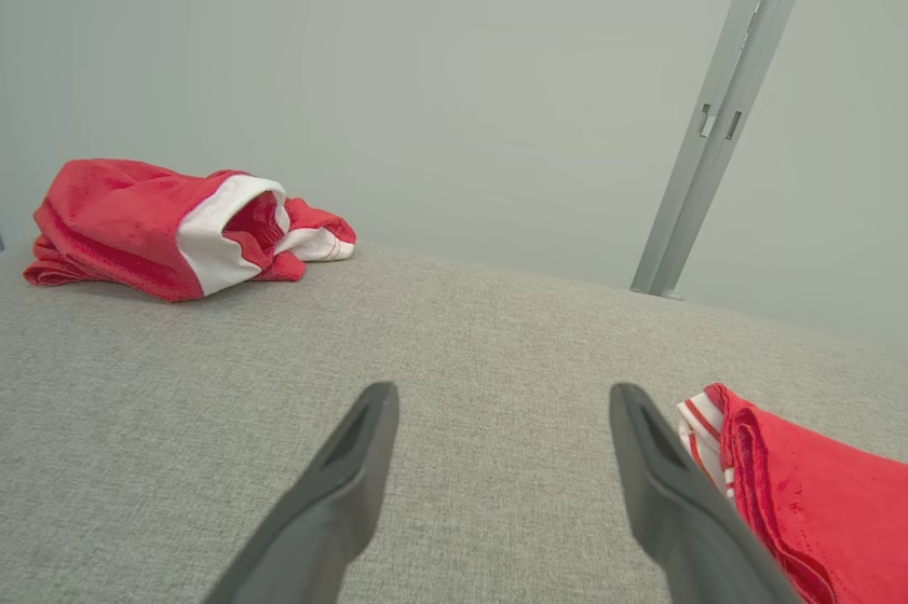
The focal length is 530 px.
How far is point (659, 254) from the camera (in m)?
0.671
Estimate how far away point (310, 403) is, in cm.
25.5
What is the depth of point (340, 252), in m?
0.391
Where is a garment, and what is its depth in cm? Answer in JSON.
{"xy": [149, 228], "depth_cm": 27.6}
